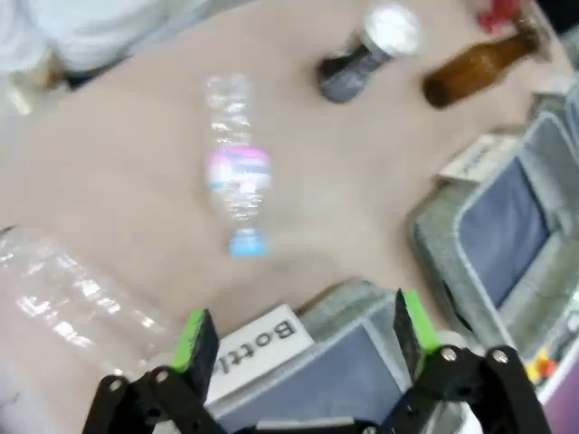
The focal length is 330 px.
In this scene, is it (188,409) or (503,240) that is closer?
(188,409)

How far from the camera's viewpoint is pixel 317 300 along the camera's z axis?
1.125ft

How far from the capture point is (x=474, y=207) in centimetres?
39.5

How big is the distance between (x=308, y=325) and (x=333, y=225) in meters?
0.111

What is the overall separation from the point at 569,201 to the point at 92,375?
692mm

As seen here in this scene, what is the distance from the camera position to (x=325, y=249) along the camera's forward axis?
348mm

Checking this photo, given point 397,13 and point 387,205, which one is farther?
point 387,205

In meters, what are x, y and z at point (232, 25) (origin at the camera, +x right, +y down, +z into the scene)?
(-0.068, -0.231, 0.335)

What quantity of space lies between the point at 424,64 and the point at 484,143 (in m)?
0.137

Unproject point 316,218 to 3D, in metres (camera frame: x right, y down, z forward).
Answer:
(0.028, -0.004, 0.347)

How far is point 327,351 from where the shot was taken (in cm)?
33.8

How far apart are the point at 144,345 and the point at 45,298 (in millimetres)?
120

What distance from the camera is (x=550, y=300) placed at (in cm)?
34.7

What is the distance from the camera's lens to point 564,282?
1.142ft

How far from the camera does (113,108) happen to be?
299 mm

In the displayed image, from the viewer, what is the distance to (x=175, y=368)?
0.325 ft

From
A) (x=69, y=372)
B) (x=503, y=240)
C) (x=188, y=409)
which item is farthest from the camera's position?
(x=503, y=240)

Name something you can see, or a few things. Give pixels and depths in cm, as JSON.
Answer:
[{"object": "dark can", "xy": [366, 50], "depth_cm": 25.7}]
